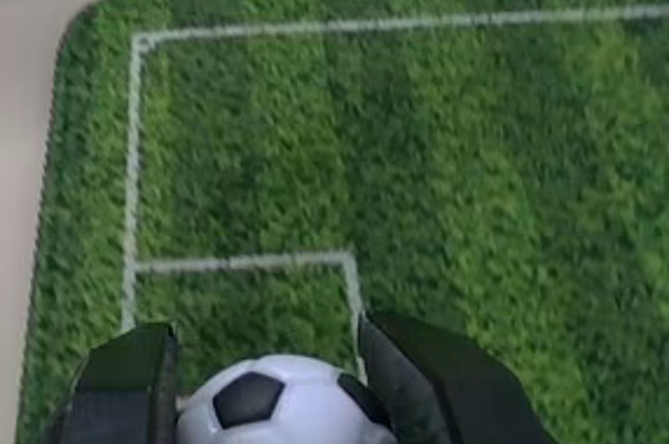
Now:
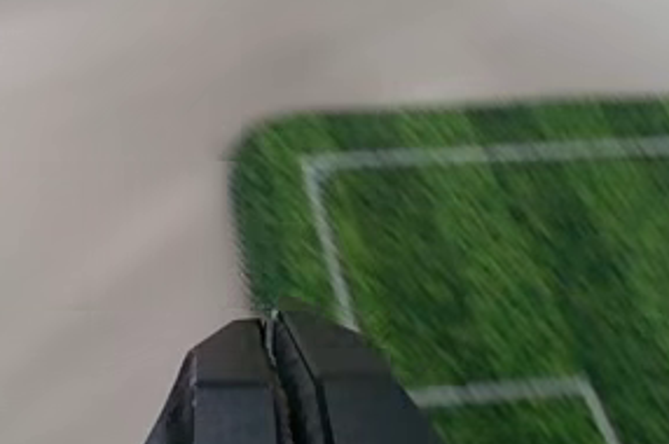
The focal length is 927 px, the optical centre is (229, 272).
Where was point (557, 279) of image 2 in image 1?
[355, 152]
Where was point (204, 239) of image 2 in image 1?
[27, 112]
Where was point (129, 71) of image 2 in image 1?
out of view
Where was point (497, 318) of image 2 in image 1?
[279, 190]
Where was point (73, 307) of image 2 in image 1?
out of view
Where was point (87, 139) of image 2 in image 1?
out of view
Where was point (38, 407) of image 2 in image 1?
out of view
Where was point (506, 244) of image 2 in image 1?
[314, 117]
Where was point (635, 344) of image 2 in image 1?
[413, 218]
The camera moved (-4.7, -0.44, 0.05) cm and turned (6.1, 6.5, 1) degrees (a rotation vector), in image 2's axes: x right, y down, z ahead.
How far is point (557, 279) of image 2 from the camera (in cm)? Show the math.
In image 1: (355, 152)
Lens distortion: small
Corrected for the turn = (355, 152) rotated by (-6.1, -6.5, -1) degrees = (247, 251)
Shift in x = 247 - 557 = -310 px
Pixels from centre = 247 - 229 = 18 px
Depth = (focal length · move right - pixels from centre · move ahead) / shift = (927 · (-4.7) - 18 · 0.05) / (-310) = (-4356.9 - 0.9) / (-310) = -4357.8 / (-310) = 14.1 cm
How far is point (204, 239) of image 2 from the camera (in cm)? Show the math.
In image 1: (27, 112)
Lens distortion: small
Corrected for the turn = (27, 112) rotated by (-6.1, -6.5, -1) degrees = (-85, 213)
Shift in x = -85 - 204 = -289 px
Pixels from centre = -85 - 229 = -314 px
Depth = (focal length · move right - pixels from centre · move ahead) / shift = (927 · (-4.7) - (-314) · 0.05) / (-289) = (-4356.9 - (-15.7)) / (-289) = -4341.2 / (-289) = 15.0 cm
